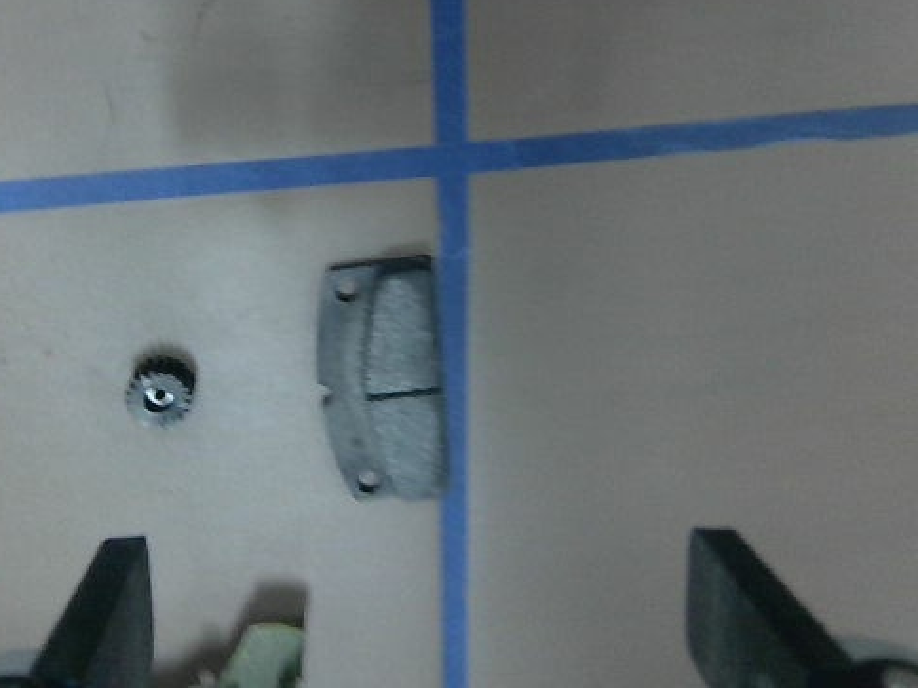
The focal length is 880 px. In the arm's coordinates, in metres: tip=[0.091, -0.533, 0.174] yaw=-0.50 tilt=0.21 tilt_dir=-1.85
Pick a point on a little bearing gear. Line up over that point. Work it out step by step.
Little bearing gear: pixel (160, 384)
Going straight down, the gripper lands at: (363, 274)
Error right in the picture: about -0.071 m
Error up in the picture: about -0.037 m
Picture right, in the arm's axes = (cos(yaw), sin(yaw)) = (cos(-0.50), sin(-0.50)) = (0.878, -0.479)
Picture up, in the arm's axes = (-sin(yaw), cos(yaw)) = (0.479, 0.878)
Move = error right * picture right + error up * picture up = -0.071 * (0.878, -0.479) + (-0.037) * (0.479, 0.878) = (-0.080, 0.002) m
New position = tip + move = (0.091, -0.533) + (-0.080, 0.002) = (0.011, -0.531) m
Length of the move = sqrt((-0.080)^2 + 0.002^2) = 0.080 m
Already lined up (within 0.02 m)? 0.080 >= 0.02, so no
